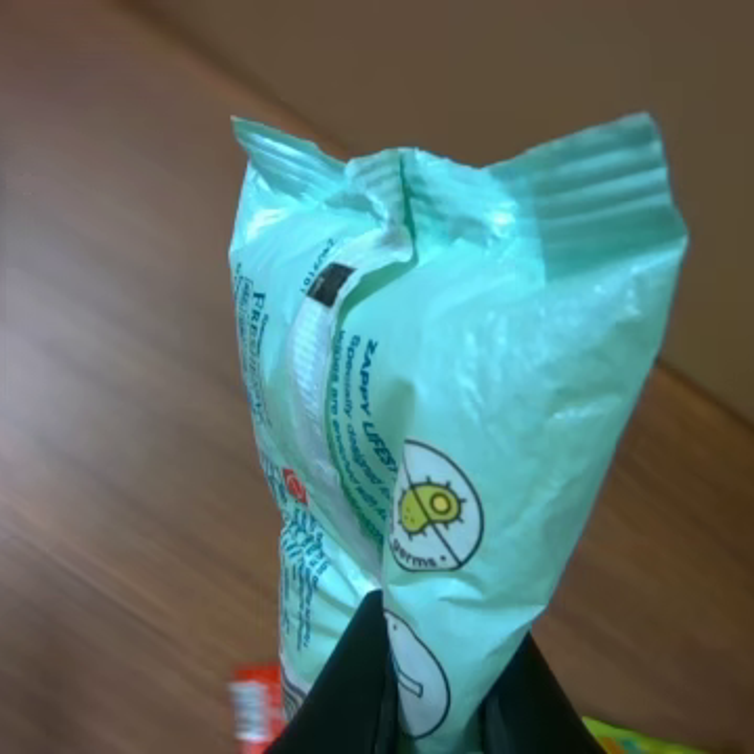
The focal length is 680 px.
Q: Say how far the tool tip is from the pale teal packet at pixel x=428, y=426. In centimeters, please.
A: 4.5 cm.
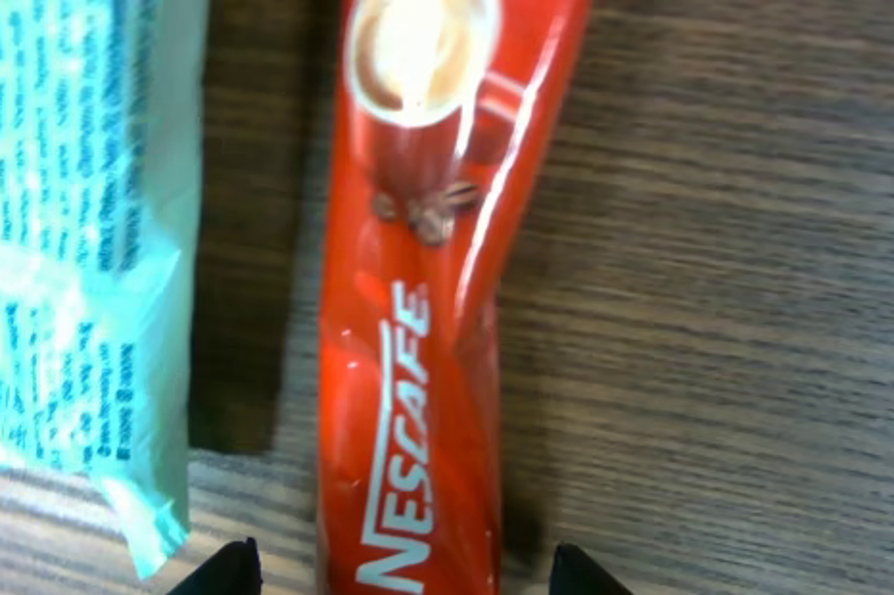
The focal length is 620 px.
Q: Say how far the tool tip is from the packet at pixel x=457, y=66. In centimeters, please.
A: 7.1 cm.
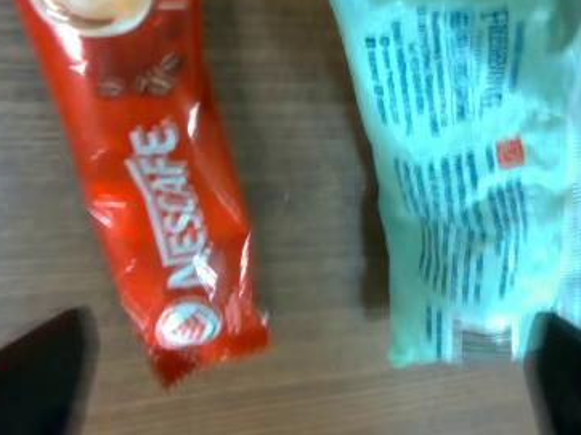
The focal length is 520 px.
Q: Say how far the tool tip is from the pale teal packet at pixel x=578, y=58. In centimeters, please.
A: 6.6 cm.
